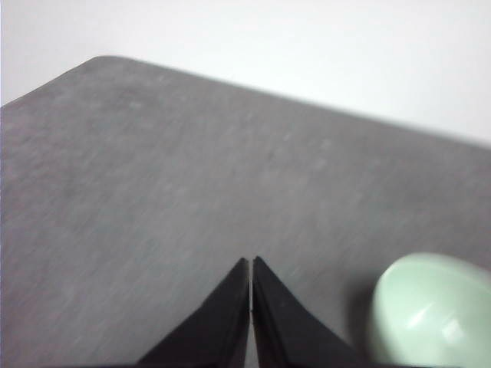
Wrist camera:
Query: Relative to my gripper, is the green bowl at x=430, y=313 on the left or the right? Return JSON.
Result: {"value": "right"}
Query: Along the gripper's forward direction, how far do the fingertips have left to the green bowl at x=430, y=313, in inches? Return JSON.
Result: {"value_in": 5.1}
